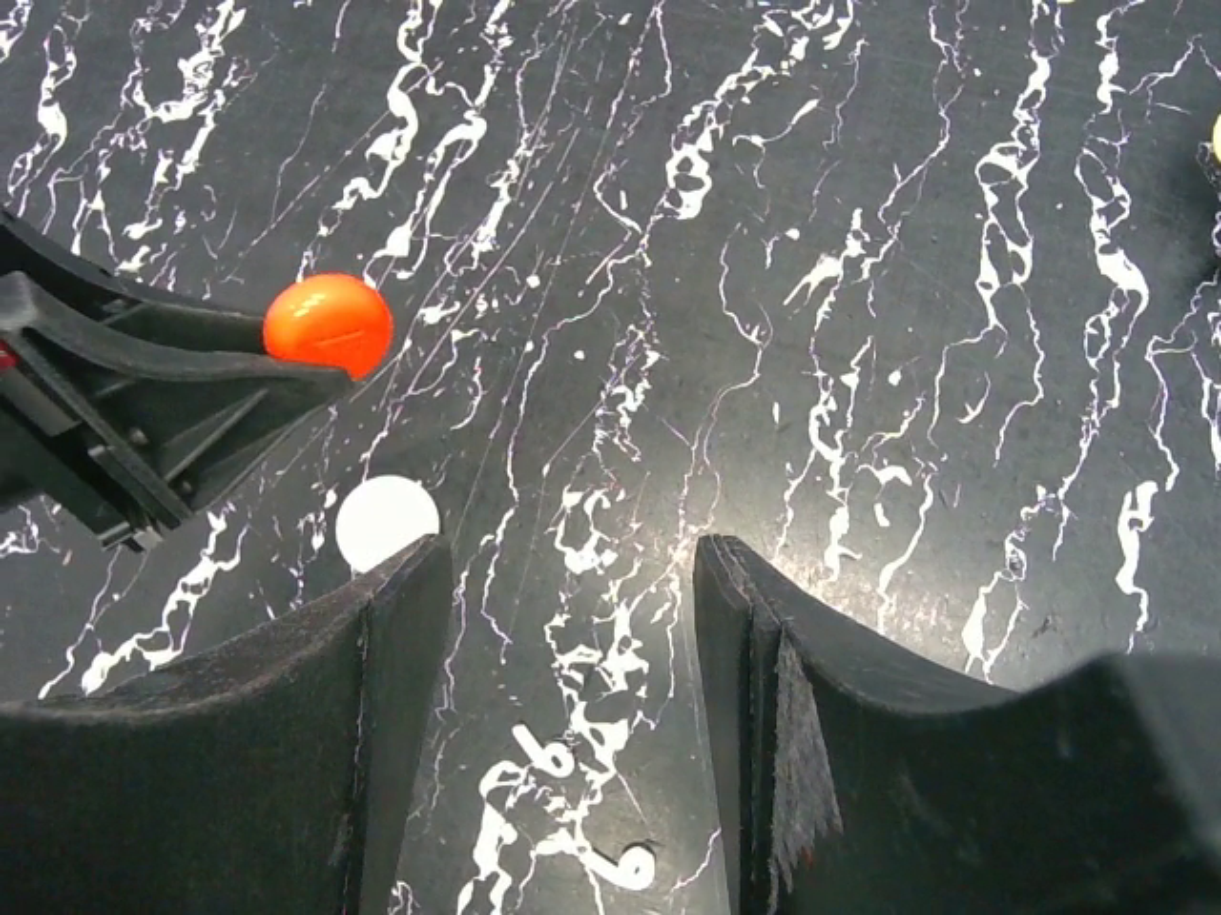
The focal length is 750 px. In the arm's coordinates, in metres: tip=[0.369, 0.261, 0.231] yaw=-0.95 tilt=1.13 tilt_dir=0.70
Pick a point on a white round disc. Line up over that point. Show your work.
White round disc: at (388, 513)
Spot straight below the gripper: (655, 609)
Gap right in the picture: about -0.127 m
Gap up in the picture: about 0.046 m
Picture right, in the arm's axes = (cos(yaw), sin(yaw)) = (cos(-0.95), sin(-0.95)) = (0.582, -0.813)
Picture up, in the arm's axes = (-sin(yaw), cos(yaw)) = (0.813, 0.582)
Move = gap right * picture right + gap up * picture up = -0.127 * (0.582, -0.813) + 0.046 * (0.813, 0.582) = (-0.037, 0.130) m
Goal = tip + move = (0.369, 0.261) + (-0.037, 0.130) = (0.332, 0.391) m
Distance to move = sqrt((-0.037)^2 + 0.130^2) = 0.135 m
Lined up before moving (within 0.02 m)? 0.135 >= 0.02, so no
